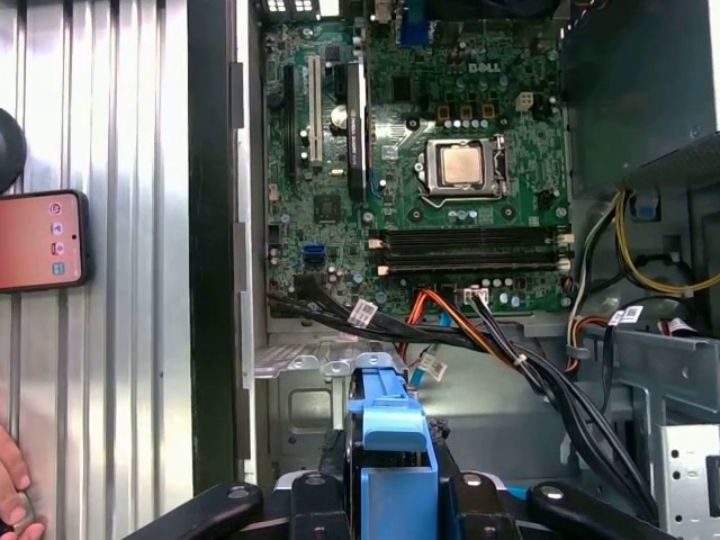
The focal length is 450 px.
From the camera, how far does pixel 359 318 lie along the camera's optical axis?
288 mm

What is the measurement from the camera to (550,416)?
373 mm

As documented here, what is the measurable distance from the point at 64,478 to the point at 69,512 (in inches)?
1.10

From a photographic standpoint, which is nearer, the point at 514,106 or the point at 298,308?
the point at 298,308

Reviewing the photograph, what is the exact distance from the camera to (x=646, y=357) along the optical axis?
0.271 metres

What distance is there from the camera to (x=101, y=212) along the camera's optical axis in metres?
0.375

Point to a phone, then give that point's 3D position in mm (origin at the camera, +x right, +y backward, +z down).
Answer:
[39,242], at (-262, -360, -27)

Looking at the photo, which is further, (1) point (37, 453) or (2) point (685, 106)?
(1) point (37, 453)

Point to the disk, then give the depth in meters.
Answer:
(388, 450), 0.121 meters

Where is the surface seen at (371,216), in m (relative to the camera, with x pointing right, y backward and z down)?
(0.009, -0.358, -0.047)

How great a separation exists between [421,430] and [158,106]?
0.375m

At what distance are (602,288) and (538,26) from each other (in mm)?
222

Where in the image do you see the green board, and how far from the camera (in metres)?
(394, 207), 0.361 metres

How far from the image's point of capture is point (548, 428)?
37.3cm

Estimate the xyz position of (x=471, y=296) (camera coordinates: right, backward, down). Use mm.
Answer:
(84, -336, 16)

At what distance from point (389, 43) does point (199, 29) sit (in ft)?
0.683

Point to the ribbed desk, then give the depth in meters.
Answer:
(124,281), 0.374 meters

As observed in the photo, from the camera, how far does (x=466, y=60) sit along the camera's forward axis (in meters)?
0.367

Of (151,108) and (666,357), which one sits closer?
(666,357)

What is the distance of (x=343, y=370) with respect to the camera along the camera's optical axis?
0.702ft

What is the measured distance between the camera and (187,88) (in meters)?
0.203
